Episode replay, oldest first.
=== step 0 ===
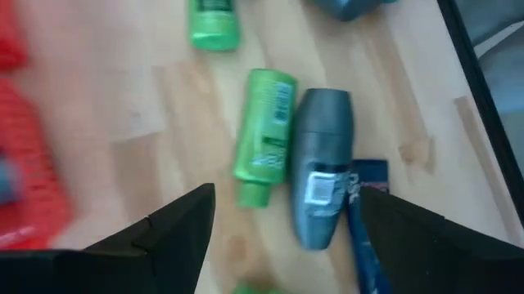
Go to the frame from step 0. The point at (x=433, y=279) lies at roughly 2.6 inches from the camera.
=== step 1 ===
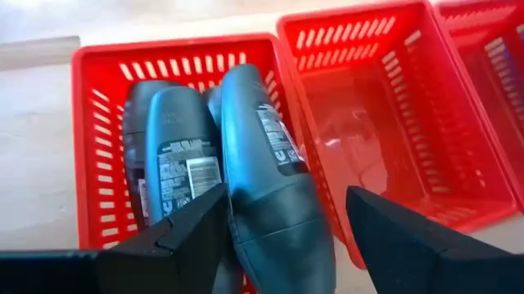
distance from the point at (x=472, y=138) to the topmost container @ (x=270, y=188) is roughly 6.1 inches
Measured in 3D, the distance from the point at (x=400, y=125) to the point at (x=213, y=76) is 6.6 inches.
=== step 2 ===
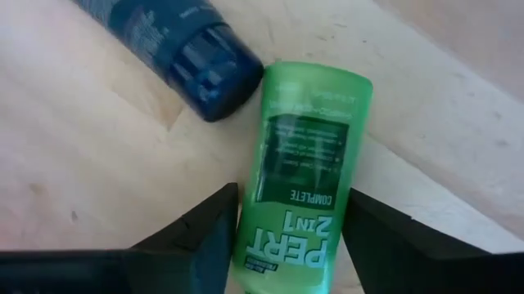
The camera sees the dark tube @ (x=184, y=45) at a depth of 3.8 inches.
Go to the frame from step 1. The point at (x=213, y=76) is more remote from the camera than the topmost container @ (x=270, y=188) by 3.0 inches.
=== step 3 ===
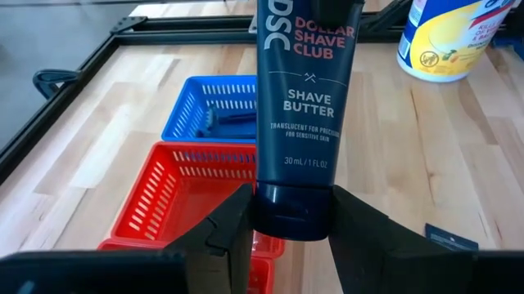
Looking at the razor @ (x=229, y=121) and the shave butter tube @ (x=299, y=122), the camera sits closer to the shave butter tube.
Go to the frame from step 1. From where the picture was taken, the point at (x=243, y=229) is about 4.6 inches away.
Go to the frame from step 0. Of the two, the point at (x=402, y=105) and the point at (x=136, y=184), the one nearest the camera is the point at (x=136, y=184).
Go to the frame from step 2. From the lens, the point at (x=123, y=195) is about 5.1 inches away.
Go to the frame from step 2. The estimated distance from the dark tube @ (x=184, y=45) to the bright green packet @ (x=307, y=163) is 2.4 inches.
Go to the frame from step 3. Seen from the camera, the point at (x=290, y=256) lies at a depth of 10.8 inches.
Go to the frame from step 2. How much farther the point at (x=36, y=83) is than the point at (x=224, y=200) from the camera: 1.5 inches.
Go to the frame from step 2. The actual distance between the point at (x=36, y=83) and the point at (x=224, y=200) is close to 4.6 inches.
